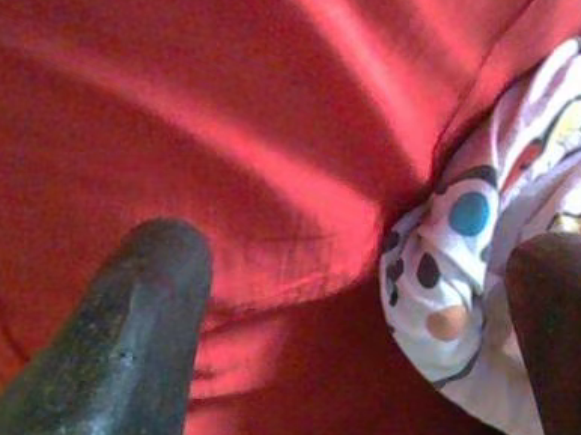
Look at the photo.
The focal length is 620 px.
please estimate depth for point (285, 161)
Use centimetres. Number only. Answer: 24.7
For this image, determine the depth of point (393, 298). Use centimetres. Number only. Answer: 38.6
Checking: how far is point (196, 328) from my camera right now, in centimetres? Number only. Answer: 9.2
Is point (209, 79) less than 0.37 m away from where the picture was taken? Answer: Yes
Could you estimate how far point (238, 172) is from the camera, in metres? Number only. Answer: 0.235
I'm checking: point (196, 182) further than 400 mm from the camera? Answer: No
